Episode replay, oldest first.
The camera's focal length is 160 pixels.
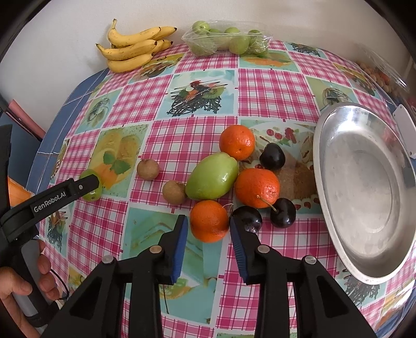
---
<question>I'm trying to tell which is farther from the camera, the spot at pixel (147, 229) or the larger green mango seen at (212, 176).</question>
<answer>The spot at pixel (147, 229), by depth.</answer>
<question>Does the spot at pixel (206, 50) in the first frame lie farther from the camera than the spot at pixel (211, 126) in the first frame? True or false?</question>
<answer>true</answer>
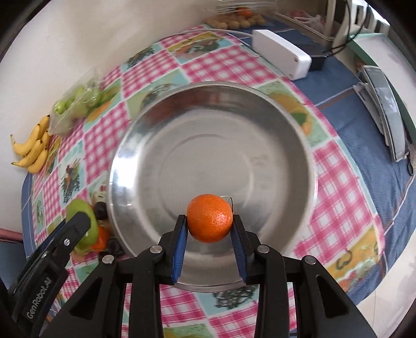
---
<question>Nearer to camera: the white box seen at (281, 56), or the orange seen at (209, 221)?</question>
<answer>The orange, by the look of it.</answer>
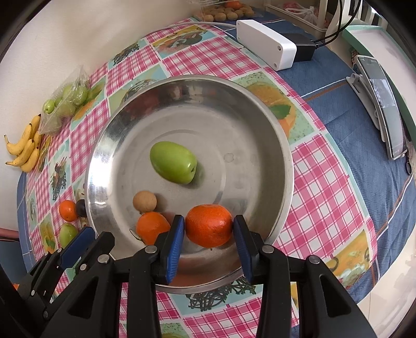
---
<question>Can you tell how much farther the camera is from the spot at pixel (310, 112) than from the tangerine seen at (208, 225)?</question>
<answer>Just about 4.3 cm.</answer>
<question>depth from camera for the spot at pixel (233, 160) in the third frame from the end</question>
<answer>Maybe 14.1 cm.</answer>
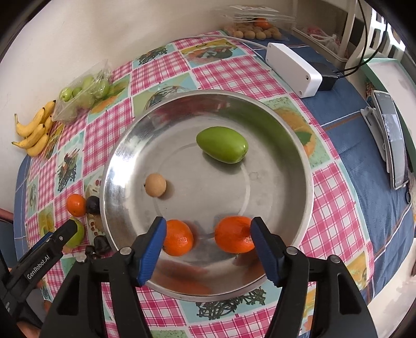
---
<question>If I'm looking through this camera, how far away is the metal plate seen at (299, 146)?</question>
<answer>Somewhere near 14.0 cm.</answer>
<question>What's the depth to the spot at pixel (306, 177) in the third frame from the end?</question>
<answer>It's roughly 13.0 cm from the lens.</answer>
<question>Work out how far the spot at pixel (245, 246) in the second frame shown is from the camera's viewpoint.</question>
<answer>Close to 7.9 cm.</answer>
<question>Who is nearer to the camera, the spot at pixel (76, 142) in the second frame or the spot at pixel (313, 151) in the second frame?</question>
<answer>The closer one is the spot at pixel (313, 151) in the second frame.</answer>
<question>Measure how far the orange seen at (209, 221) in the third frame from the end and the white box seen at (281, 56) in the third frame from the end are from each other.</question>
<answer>About 25.6 cm.</answer>
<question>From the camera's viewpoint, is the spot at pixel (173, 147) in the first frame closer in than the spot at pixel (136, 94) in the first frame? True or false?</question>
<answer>true</answer>
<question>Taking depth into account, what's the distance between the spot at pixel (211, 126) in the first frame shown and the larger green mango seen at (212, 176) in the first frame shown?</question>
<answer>My estimate is 8.8 cm.</answer>
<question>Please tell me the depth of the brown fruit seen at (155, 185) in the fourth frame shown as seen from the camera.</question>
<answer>Its depth is about 16.6 cm.</answer>
